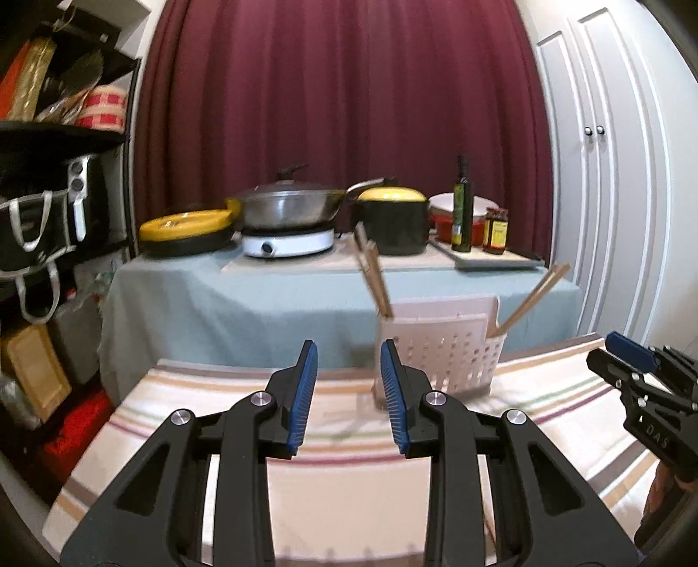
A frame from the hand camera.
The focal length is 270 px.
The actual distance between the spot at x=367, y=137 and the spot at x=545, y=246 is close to 86.7 centimetres.
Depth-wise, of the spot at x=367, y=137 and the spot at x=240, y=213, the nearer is the spot at x=240, y=213.
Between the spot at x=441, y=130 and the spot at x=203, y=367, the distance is 112.0 centimetres.
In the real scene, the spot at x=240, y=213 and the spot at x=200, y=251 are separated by 15.1 centimetres, point to point.
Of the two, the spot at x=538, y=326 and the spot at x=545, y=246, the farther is the spot at x=545, y=246.
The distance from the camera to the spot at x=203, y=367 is 44.1 centimetres.
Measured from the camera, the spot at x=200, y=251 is 62.6 centimetres away.
